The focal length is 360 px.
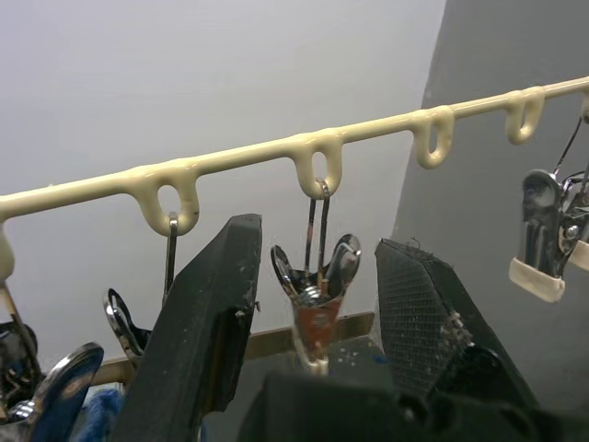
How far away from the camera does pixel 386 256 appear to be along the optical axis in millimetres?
100

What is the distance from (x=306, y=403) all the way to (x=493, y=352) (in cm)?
3.8

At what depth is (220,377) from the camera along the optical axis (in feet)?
0.211

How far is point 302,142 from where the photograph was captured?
121 mm

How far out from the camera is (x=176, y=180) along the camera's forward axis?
4.21 inches

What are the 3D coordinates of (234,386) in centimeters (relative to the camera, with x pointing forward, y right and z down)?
(6.7, -1.1, 3.1)

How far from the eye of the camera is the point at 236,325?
0.215ft

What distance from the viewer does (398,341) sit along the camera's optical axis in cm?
8.1

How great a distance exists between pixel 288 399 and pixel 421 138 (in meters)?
0.131

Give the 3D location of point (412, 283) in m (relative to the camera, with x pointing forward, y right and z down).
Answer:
(0.083, 0.027, 0.014)

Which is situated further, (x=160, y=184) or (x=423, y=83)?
(x=423, y=83)

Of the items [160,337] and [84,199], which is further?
[84,199]

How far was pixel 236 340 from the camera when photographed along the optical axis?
0.066 meters

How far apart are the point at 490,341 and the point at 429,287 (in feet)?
0.052

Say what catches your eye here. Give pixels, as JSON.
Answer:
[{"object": "metal clip", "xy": [318, 276]}]

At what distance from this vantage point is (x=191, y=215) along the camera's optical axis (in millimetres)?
126
